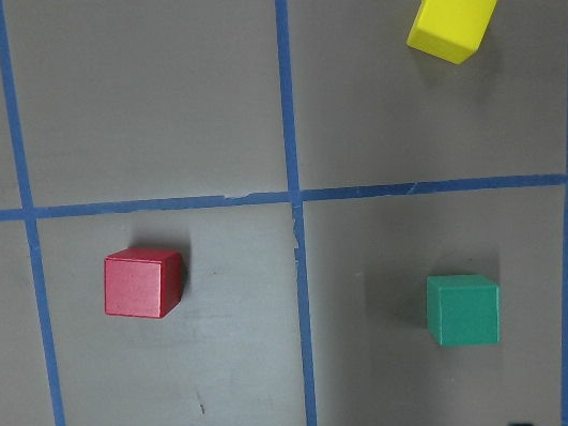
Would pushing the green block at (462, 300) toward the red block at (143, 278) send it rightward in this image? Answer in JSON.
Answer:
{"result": "no"}
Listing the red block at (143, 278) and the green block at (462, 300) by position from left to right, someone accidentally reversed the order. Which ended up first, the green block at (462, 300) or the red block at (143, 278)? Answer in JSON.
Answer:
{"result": "the green block"}
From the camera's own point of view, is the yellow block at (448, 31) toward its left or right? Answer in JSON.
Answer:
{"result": "right"}
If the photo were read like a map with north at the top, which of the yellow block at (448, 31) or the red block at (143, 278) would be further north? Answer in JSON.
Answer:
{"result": "the yellow block"}
